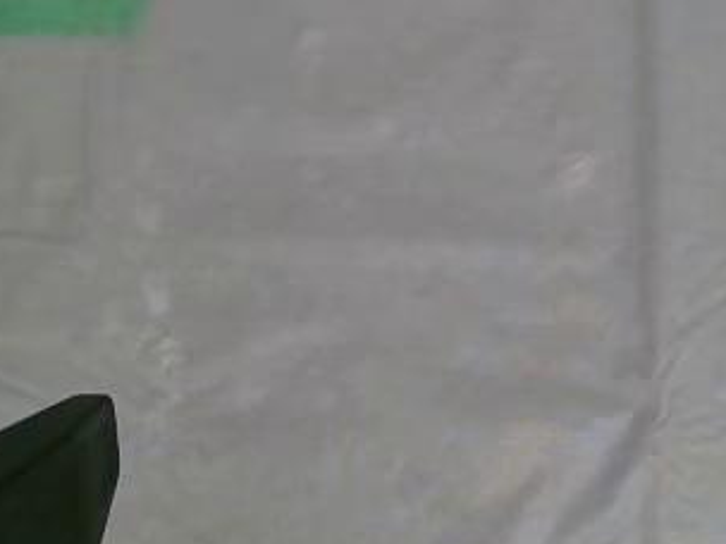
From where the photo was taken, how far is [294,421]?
30.5 centimetres

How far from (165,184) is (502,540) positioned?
163 millimetres

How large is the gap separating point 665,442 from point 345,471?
0.109 m

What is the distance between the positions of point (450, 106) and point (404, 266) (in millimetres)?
54

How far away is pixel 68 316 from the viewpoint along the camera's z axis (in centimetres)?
29.9

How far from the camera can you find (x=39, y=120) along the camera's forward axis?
0.294m

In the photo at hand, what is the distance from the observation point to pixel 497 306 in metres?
0.307

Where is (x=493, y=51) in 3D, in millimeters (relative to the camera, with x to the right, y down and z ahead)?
(43, -72, 301)

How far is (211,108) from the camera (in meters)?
0.297

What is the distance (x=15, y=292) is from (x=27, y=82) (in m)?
0.067

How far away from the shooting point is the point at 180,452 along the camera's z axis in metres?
0.303

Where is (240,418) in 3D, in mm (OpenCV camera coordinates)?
(-40, 48, 304)

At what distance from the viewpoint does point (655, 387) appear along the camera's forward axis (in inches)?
12.24

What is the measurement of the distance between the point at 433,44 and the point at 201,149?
3.24 inches

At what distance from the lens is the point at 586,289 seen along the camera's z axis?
1.010 ft

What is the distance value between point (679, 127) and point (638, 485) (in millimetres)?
122

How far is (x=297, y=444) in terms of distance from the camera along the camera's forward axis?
1.002ft

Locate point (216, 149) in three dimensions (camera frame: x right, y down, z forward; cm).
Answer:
(-4.7, -4.0, 29.8)
